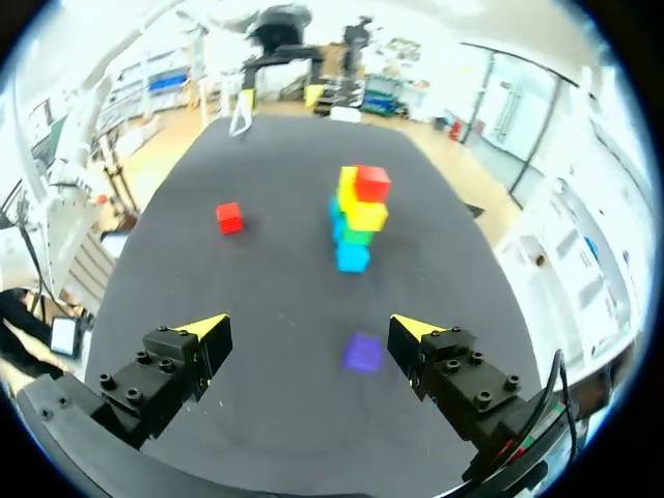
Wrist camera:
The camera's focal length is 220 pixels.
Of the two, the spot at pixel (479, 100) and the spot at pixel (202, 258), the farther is the spot at pixel (479, 100).
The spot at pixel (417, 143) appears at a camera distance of 279.8 cm.
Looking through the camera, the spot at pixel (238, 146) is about 46.6 cm away.
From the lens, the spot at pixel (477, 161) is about 296.3 cm away.
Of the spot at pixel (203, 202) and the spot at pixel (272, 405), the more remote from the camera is the spot at pixel (203, 202).
